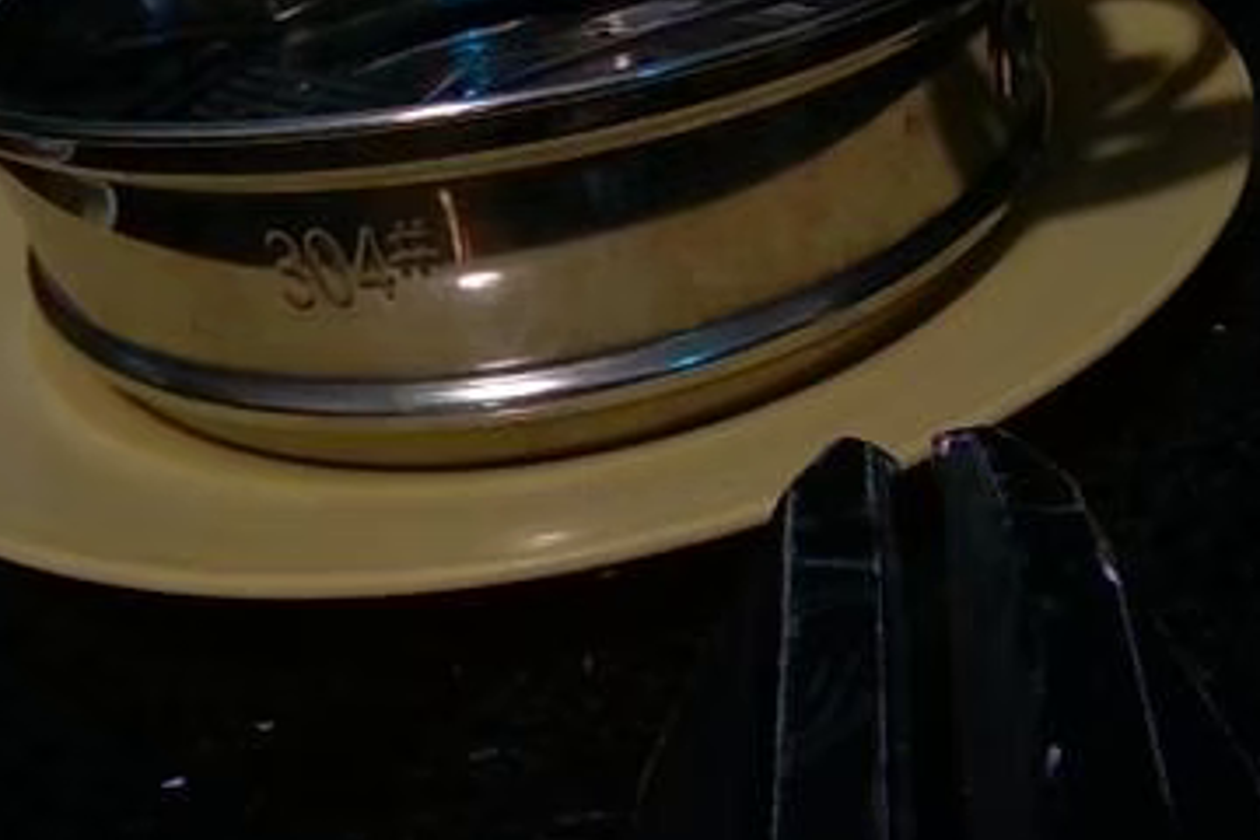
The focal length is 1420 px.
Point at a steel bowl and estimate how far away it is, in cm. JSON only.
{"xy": [341, 239], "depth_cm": 16.4}
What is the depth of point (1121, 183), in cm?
20.8
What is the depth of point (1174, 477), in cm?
17.5
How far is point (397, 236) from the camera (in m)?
0.163
